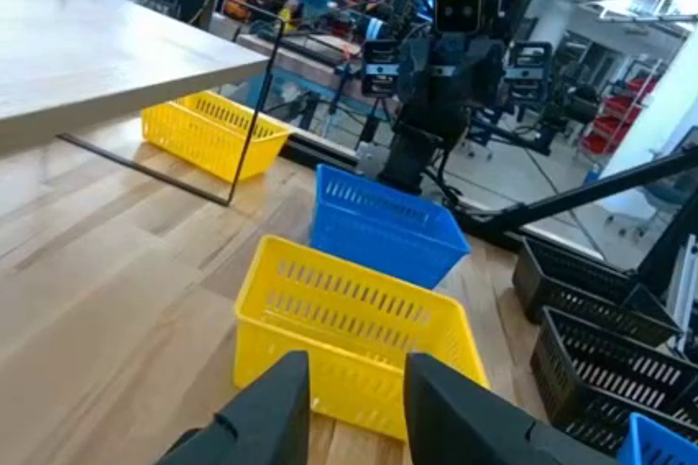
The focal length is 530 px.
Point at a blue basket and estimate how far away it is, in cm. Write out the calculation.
Pixel: (381, 229)
Edges: (317, 205), (461, 257)
Apparent size = sqrt((461 - 317)^2 + (257 - 205)^2) = 153 px
Real size: about 13.9 cm
Distance from the camera = focal length * real size / apparent size = 530 * 13.9 / 153 = 48.2 cm
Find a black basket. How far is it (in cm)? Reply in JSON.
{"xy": [665, 390], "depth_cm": 48.7}
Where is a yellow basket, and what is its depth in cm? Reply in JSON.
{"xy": [326, 308], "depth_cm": 40.1}
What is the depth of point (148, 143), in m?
0.616
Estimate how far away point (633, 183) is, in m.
0.686
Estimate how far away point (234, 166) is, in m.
0.592
